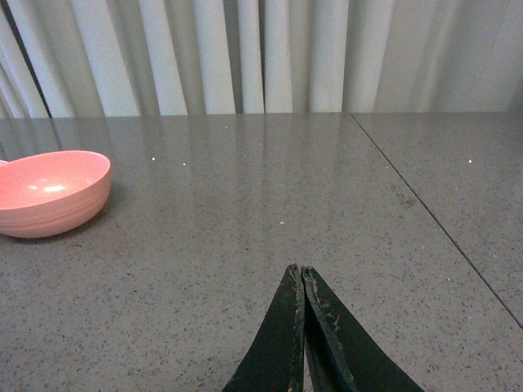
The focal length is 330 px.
| the bowl seen at (51, 191) side relative to gripper (left/right) | left |
| forward fingertip travel left to the bowl seen at (51, 191) | 0.261 m |
